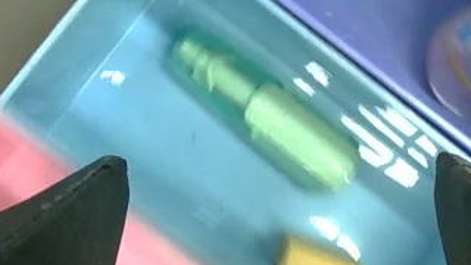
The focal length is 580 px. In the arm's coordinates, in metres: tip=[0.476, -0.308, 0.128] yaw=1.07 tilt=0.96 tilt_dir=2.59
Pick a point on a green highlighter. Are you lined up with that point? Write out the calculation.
Green highlighter: pixel (317, 153)
Where the gripper would land if it went straight down: (266, 159)
Gap right in the image ≈ 0.020 m
Gap up in the image ≈ 0.003 m
Image right, in the arm's axes = (cos(yaw), sin(yaw)) = (cos(1.07), sin(1.07)) = (0.480, 0.877)
Image up, in the arm's axes = (-sin(yaw), cos(yaw)) = (-0.877, 0.480)
Move = gap right × image right + gap up × image up = 0.020 × (0.480, 0.877) + 0.003 × (-0.877, 0.480) = (0.007, 0.019) m
New position = tip + move = (0.476, -0.308) + (0.007, 0.019) = (0.483, -0.289) m
Distance to move = √(0.007² + 0.019²) = 0.02025 m
Lined up (within 0.02 m)? 0.02025 ≥ 0.02, so no
